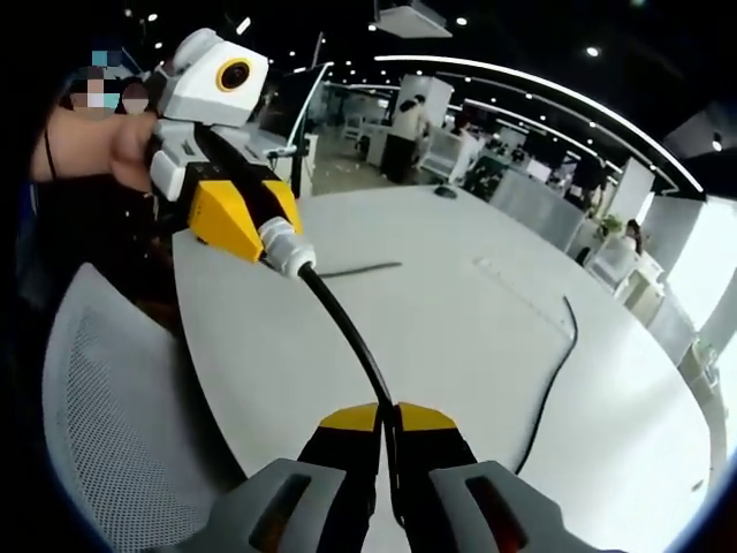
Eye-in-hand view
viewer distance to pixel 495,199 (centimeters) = 102.2
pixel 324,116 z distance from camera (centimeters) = 428.8
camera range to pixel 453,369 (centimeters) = 31.2
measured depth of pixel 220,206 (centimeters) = 9.7
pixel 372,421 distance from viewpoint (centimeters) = 8.4
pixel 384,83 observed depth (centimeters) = 414.1
